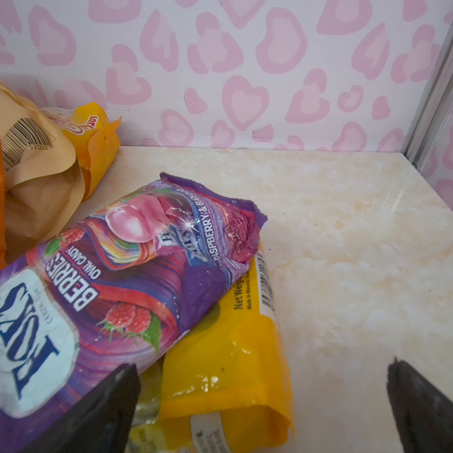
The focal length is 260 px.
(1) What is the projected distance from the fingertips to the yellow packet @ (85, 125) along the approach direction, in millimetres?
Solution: That'd be 286 millimetres.
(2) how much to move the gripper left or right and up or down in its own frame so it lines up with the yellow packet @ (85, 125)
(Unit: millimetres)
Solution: Shift 217 millimetres to the left and 54 millimetres up.
